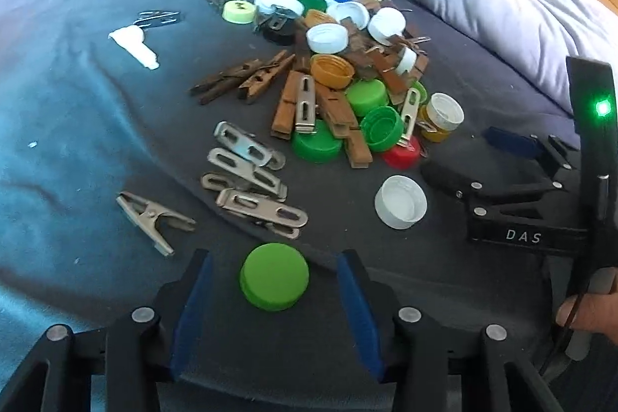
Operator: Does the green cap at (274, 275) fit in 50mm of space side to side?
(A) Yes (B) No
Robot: (A) Yes
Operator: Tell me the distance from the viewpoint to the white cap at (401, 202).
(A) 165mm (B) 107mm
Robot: (A) 165mm
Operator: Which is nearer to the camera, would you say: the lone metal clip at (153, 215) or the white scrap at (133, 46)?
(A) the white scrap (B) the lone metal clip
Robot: (B) the lone metal clip
